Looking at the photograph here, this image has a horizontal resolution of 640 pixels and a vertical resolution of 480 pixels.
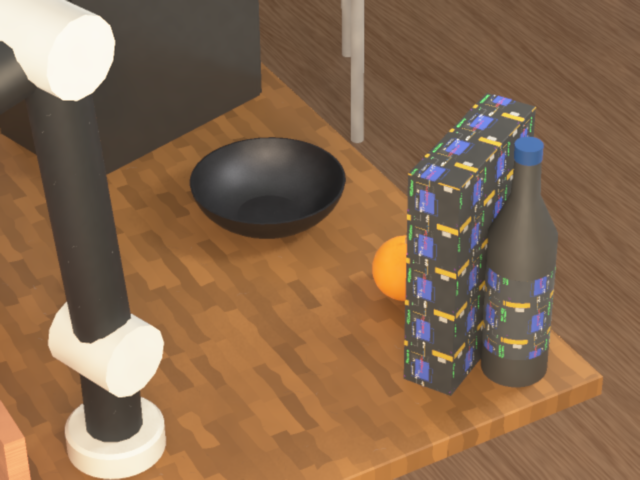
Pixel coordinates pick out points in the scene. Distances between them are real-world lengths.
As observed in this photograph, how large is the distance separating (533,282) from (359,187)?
466mm

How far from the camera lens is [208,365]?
6.692 ft

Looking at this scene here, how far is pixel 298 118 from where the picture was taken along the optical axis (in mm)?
2474

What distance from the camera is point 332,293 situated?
7.046ft

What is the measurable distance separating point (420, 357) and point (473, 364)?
7.7 cm

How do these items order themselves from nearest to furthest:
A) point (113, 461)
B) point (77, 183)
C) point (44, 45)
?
point (44, 45) < point (77, 183) < point (113, 461)

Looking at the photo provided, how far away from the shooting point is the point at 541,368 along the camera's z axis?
6.569 feet

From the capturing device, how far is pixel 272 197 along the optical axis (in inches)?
90.90

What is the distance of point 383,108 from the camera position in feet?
13.268

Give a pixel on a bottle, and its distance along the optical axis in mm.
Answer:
(520, 277), 1912 mm

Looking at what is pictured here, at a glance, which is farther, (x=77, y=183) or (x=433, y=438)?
(x=433, y=438)

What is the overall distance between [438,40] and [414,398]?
2.407 meters

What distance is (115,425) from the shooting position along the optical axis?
186.9 cm

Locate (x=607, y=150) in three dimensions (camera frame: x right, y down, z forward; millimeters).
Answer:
(630, -196, 3892)

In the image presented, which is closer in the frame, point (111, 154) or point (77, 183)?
point (77, 183)

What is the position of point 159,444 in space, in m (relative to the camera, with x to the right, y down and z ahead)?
(-0.172, 0.219, 1.899)

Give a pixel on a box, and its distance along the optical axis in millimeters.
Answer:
(456,239), 1865 millimeters

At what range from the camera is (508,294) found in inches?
75.96

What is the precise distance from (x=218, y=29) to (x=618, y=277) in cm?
137.7
